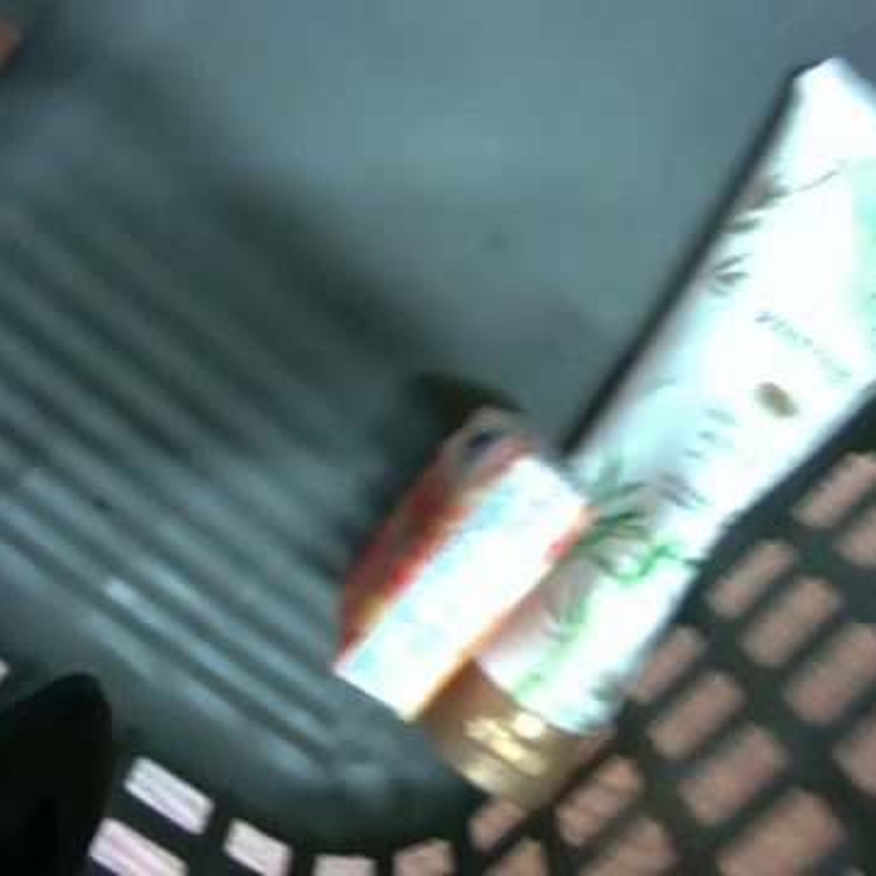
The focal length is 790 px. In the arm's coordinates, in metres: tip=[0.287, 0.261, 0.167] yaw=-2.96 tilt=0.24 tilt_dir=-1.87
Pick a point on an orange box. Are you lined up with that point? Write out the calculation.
Orange box: pixel (492, 512)
Where the gripper would land: (453, 478)
Error right in the picture ~ 0.009 m
Error up in the picture ~ -0.006 m
Picture right, in the arm's axes = (cos(yaw), sin(yaw)) = (cos(-2.96), sin(-2.96)) = (-0.984, -0.181)
Picture up, in the arm's axes = (-sin(yaw), cos(yaw)) = (0.181, -0.984)
Move = error right * picture right + error up * picture up = 0.009 * (-0.984, -0.181) + (-0.006) * (0.181, -0.984) = (-0.010, 0.004) m
New position = tip + move = (0.287, 0.261) + (-0.010, 0.004) = (0.277, 0.265) m
Distance to move = sqrt((-0.010)**2 + 0.004**2) = 0.011 m
Lined up (within 0.02 m)? 0.011 < 0.02, so yes
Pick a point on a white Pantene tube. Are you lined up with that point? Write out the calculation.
White Pantene tube: pixel (867, 239)
Where the gripper would land: (453, 478)
Error right in the picture ~ 0.113 m
Error up in the picture ~ 0.058 m
Picture right, in the arm's axes = (cos(yaw), sin(yaw)) = (cos(-2.96), sin(-2.96)) = (-0.984, -0.181)
Picture up, in the arm's axes = (-sin(yaw), cos(yaw)) = (0.181, -0.984)
Move = error right * picture right + error up * picture up = 0.113 * (-0.984, -0.181) + 0.058 * (0.181, -0.984) = (-0.101, -0.078) m
New position = tip + move = (0.287, 0.261) + (-0.101, -0.078) = (0.186, 0.183) m
Distance to move = sqrt((-0.101)**2 + (-0.078)**2) = 0.128 m
Lined up (within 0.02 m)? 0.128 >= 0.02, so no
